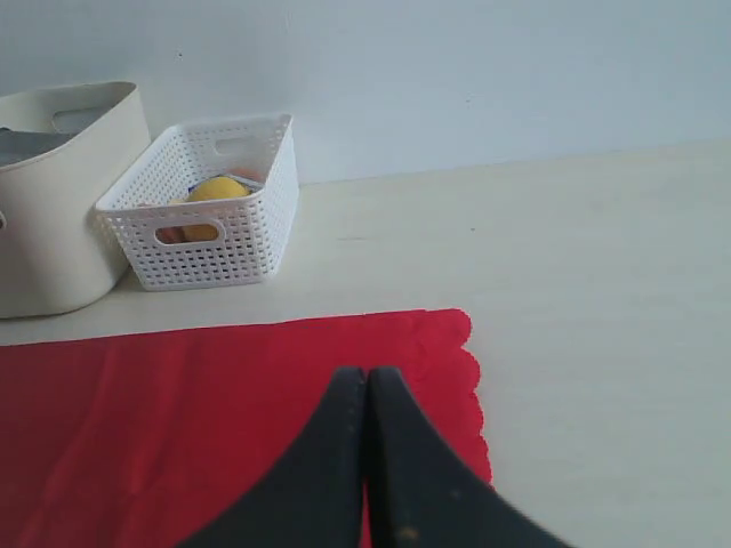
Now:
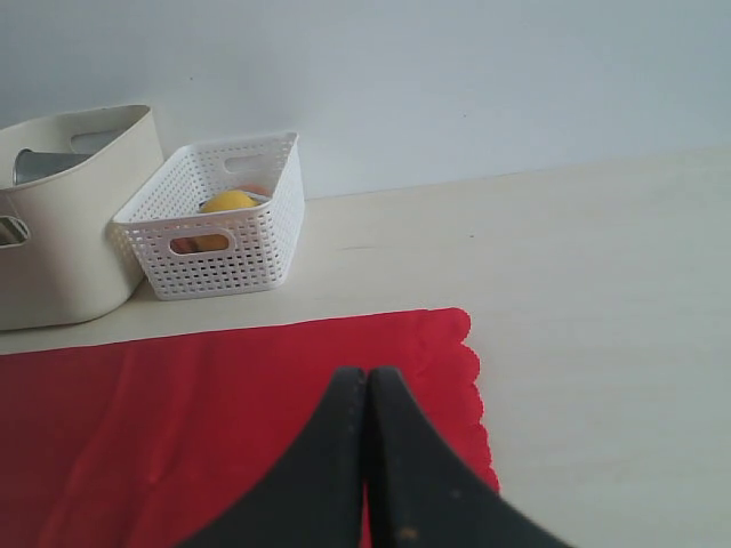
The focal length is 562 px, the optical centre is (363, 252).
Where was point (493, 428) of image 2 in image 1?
[492, 441]
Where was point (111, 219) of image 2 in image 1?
[93, 205]
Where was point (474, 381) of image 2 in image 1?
[474, 390]
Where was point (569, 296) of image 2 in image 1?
[573, 297]
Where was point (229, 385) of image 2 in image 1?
[216, 387]
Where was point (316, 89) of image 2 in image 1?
[313, 69]
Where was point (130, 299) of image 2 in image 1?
[115, 289]
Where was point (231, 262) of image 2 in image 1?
[220, 253]
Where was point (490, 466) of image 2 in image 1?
[491, 483]
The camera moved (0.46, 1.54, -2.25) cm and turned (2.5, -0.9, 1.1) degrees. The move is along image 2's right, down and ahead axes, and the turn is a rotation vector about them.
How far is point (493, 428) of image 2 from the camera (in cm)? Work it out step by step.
Same point in image 1: (492, 441)
Lens distortion: small
With the camera's turn undone = (492, 441) rotated by (-2.5, 0.9, -1.1) degrees = (507, 467)
Parallax in y = 467 − 428 = 39 px
Pixels from centre = 467 − 252 = 215 px
Depth = (focal length × move down − pixels from centre × move ahead) ÷ parallax = (562 × 1.54 − 215 × (-2.25)) ÷ 39 = (865.48 − (-483.75)) ÷ 39 = 1349.23 ÷ 39 = 34.6 cm
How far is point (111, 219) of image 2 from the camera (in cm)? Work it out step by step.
Same point in image 1: (93, 205)
Lens distortion: small
With the camera's turn undone = (93, 205) rotated by (-2.5, 0.9, -1.1) degrees = (104, 235)
Parallax in y = 235 − 219 = 16 px
Pixels from centre = 235 − 252 = -17 px
Depth = (focal length × move down − pixels from centre × move ahead) ÷ parallax = (562 × 1.54 − (-17) × (-2.25)) ÷ 16 = (865.48 − 38.25) ÷ 16 = 827.23 ÷ 16 = 51.7 cm
